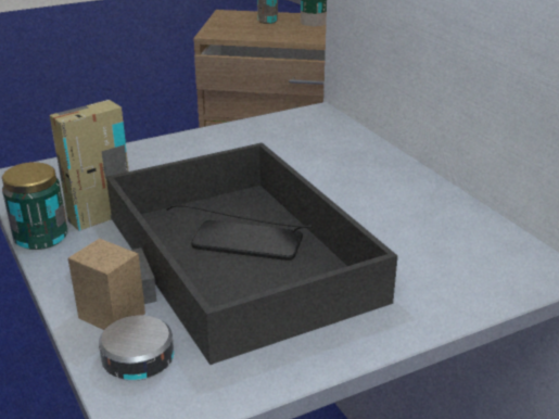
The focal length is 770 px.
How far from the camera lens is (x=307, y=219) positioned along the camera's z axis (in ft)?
3.757

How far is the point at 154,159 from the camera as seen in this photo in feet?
4.490

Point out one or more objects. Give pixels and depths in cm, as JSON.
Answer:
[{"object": "jar", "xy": [34, 205], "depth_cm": 106.7}, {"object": "can", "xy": [136, 347], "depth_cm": 86.3}, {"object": "box", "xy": [106, 283], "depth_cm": 89.9}]

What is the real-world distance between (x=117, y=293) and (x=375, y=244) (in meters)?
0.329

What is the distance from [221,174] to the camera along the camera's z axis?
1.230 m

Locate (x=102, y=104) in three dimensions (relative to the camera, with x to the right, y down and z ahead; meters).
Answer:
(-0.257, -0.152, 1.124)

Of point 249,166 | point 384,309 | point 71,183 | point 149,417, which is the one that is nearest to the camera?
point 149,417

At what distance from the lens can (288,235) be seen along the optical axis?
1.123 meters

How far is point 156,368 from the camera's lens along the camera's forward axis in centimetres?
86.5

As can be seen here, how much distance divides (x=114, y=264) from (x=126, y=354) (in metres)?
0.114

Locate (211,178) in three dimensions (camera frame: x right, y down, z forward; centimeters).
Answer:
(-10.9, -4.9, 122.4)

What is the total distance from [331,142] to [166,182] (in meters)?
0.371

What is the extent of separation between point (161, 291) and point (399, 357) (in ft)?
1.075

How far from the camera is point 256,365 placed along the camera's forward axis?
0.890 m

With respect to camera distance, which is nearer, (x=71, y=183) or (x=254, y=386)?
(x=254, y=386)

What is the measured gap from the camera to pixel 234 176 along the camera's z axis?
1244 millimetres

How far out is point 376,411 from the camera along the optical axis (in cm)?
172.5

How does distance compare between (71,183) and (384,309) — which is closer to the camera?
(384,309)
